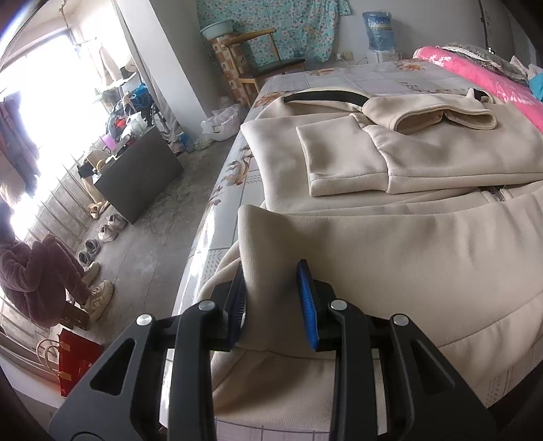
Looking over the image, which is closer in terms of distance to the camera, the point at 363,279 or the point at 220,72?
the point at 363,279

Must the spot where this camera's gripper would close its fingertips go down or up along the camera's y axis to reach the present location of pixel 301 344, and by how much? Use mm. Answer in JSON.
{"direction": "down", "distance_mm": 34}

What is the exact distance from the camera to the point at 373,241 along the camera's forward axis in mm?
115

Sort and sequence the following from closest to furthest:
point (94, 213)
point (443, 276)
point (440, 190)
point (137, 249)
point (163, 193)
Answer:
point (443, 276)
point (440, 190)
point (137, 249)
point (163, 193)
point (94, 213)

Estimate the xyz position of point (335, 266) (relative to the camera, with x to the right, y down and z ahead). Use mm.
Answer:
(37, 30, 117)

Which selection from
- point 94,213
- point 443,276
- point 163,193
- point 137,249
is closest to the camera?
point 443,276

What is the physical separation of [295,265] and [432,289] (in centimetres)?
8.6

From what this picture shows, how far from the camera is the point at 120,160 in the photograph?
100.9cm

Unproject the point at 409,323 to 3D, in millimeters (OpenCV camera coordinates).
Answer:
(54, 42, 61)

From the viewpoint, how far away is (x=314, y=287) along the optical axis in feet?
0.30

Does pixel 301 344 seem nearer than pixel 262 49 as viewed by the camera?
Yes

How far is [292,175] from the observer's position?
0.18 meters

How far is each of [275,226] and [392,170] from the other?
10.1 centimetres

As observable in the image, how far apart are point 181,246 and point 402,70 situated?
110.3 cm

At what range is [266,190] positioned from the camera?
0.17 m

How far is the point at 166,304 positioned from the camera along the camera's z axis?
28.80 inches

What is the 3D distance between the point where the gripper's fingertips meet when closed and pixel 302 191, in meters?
0.07

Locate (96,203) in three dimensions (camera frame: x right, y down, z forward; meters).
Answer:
(-1.821, -0.139, 1.583)

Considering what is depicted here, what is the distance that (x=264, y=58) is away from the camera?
1.53 metres

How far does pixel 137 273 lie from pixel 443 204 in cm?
117.4

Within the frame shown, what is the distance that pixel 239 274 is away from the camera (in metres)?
0.10

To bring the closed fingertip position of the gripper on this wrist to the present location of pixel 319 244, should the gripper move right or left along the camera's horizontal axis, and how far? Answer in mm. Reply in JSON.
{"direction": "right", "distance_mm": 29}

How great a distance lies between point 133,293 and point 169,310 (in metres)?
0.28

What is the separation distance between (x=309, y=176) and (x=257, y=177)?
0.218ft

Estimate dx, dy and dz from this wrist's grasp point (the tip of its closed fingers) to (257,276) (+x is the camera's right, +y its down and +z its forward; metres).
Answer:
(-0.008, -0.004, -0.028)

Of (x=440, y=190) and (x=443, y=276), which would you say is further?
(x=440, y=190)

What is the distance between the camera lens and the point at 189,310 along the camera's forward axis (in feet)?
0.24
